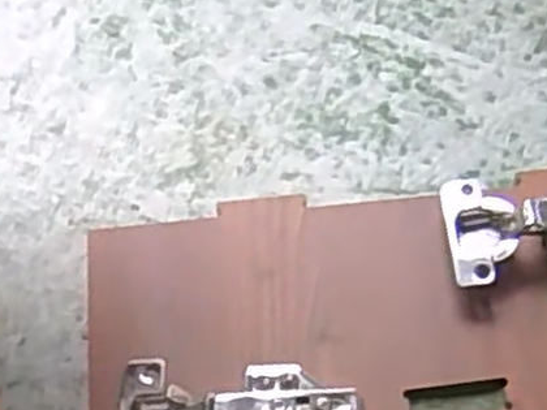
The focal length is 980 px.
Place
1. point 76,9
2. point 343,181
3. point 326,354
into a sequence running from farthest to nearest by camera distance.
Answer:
point 76,9 > point 343,181 > point 326,354

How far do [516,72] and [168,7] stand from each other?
0.222m

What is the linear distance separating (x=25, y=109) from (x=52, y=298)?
123 millimetres

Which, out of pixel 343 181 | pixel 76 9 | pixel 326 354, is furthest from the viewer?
pixel 76 9

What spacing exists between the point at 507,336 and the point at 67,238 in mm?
249

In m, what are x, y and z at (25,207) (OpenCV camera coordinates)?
(-0.139, 0.001, 0.575)

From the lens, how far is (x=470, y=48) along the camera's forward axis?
0.597 meters

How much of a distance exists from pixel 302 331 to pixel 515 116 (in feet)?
0.607

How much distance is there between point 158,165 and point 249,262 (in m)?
0.092

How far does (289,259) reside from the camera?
20.77 inches

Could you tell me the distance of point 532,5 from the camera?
604 millimetres

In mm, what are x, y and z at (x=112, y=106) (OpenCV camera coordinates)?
(-95, -59, 600)

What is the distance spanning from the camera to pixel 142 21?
62.4 cm

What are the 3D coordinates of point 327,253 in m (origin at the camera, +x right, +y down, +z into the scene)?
(0.029, 0.026, 0.526)

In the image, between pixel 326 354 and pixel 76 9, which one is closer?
pixel 326 354

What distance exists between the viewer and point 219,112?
1.946 ft

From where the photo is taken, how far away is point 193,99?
0.597 metres

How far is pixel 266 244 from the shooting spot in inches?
20.92

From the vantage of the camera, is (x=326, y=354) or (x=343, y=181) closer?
(x=326, y=354)

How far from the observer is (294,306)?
517 mm

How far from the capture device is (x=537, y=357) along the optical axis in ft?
1.620

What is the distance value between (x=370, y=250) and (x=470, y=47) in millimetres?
159
